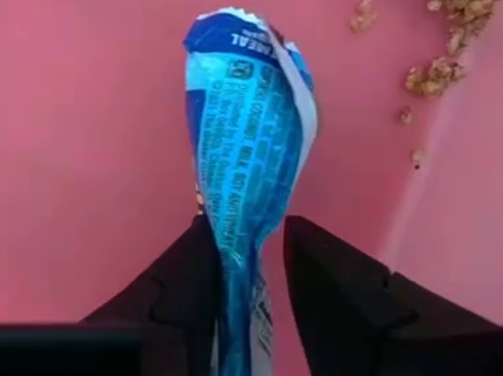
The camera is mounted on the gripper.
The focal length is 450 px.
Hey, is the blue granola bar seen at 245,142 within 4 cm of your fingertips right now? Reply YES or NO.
YES
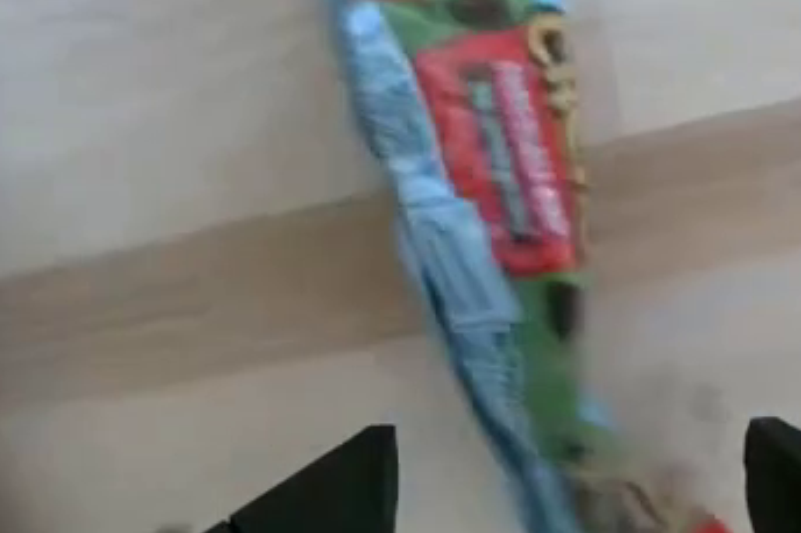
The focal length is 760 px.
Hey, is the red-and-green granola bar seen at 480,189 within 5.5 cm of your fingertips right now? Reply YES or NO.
YES
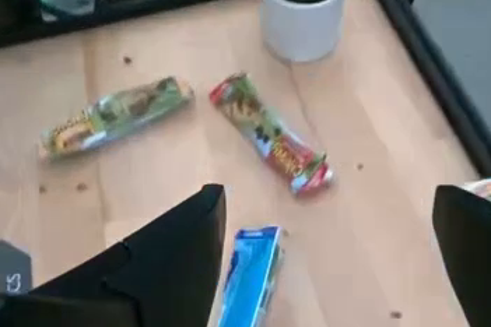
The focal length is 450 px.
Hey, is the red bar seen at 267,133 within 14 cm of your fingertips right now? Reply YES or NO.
NO
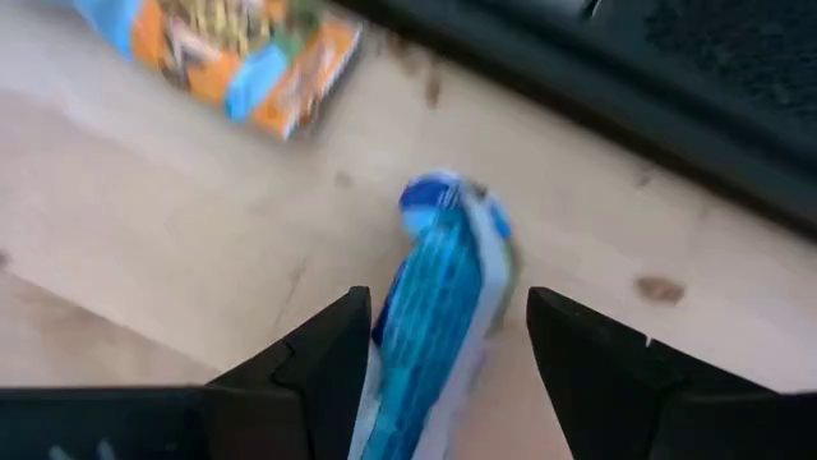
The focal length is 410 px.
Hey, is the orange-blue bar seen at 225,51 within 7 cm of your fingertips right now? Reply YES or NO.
NO
